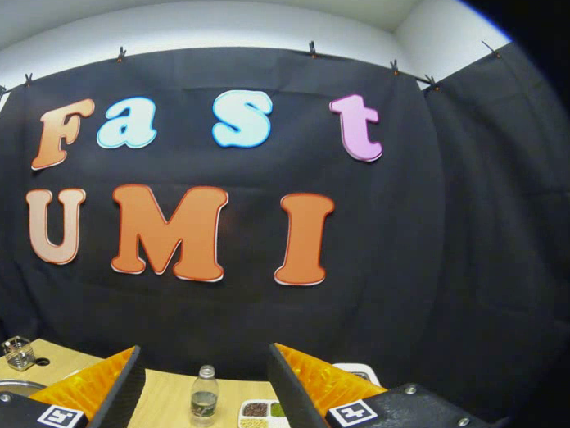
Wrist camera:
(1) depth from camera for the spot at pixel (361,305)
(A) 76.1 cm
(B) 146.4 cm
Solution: A
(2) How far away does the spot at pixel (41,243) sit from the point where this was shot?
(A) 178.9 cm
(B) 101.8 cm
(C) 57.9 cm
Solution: C
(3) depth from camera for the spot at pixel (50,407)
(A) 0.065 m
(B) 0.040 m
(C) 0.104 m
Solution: B
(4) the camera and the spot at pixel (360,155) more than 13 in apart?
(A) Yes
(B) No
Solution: A
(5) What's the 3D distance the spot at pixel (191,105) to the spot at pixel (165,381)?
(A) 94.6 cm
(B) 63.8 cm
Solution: A
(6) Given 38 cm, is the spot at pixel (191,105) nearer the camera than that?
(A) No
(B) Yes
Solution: A
